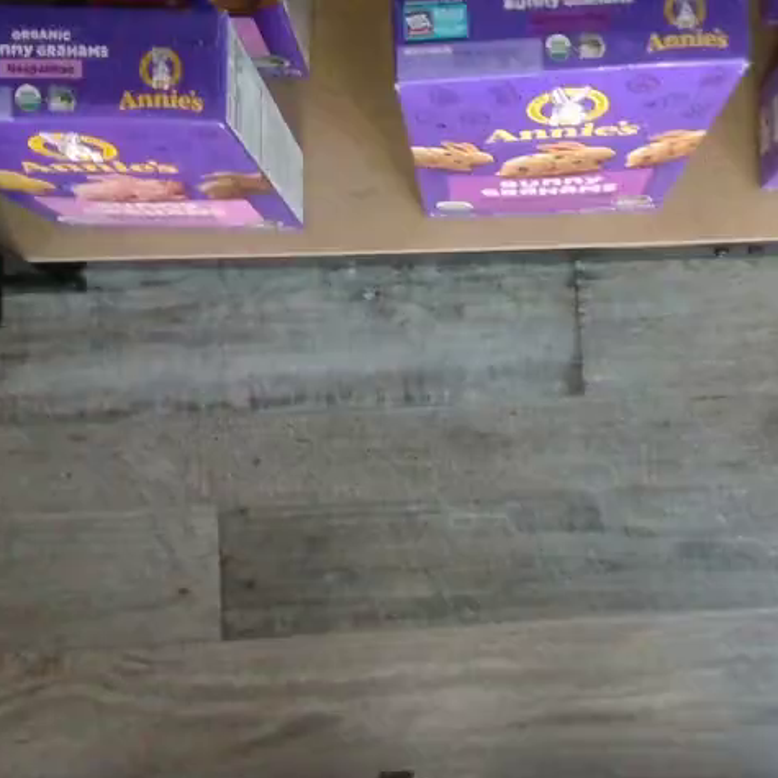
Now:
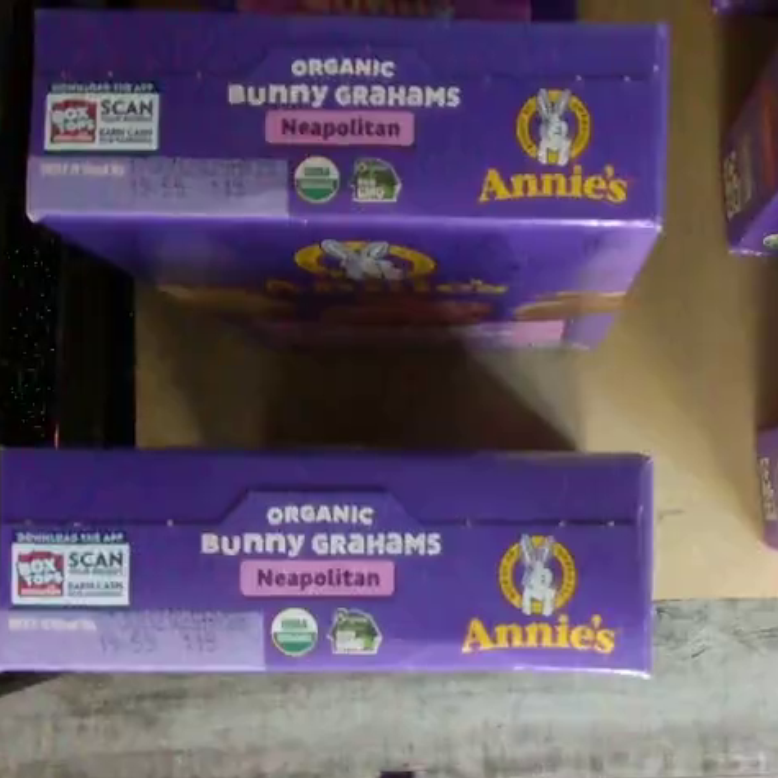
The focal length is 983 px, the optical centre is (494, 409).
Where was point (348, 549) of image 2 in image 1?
[57, 54]
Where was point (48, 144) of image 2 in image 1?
out of view
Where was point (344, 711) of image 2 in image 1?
[147, 366]
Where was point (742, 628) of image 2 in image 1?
[436, 304]
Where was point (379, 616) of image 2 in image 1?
[74, 91]
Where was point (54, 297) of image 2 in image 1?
out of view
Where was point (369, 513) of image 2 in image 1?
[69, 36]
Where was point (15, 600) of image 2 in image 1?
out of view
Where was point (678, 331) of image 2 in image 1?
[368, 68]
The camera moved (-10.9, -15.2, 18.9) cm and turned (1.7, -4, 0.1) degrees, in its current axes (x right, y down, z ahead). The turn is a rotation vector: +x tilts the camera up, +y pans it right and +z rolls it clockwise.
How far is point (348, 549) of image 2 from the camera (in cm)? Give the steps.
Same point in image 1: (57, 54)
Lens distortion: small
Without the rotation = (57, 54) rotated by (-1.7, 4, -0.1) degrees = (140, 97)
Parallax in y = 97 - 549 = -452 px
Pixels from centre = 97 - 409 = -312 px
Depth = (focal length * move down - pixels from centre * move ahead) / parallax = (983 * (-15.2) - (-312) * 18.9) / (-452) = (-14941.6 - (-5896.8)) / (-452) = -9044.8 / (-452) = 20.0 cm
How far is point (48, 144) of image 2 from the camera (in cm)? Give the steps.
Same point in image 1: out of view, so can't triangulate
Depth ≈ 21.4 cm
